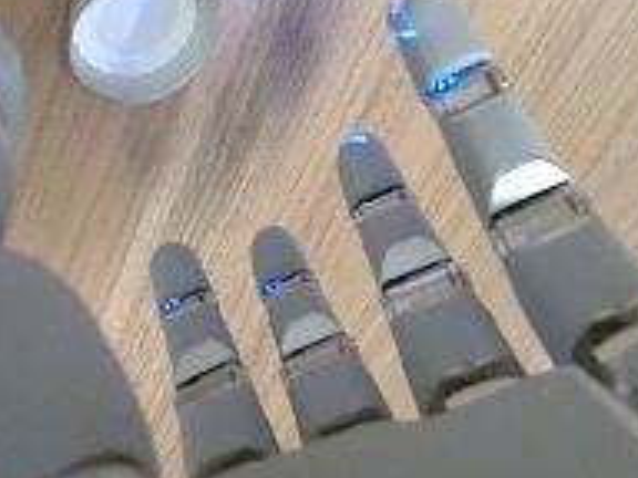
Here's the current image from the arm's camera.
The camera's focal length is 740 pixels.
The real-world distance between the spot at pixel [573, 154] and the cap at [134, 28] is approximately 20.9 centimeters.
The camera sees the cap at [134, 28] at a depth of 19.2 centimeters.
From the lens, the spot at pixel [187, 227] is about 26.6 centimeters away.
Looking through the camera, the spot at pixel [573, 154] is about 33.1 centimeters away.
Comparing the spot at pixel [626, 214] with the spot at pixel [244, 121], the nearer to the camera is the spot at pixel [244, 121].
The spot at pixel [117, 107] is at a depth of 22.1 centimeters.
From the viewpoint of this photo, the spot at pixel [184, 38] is 20.1 centimeters away.
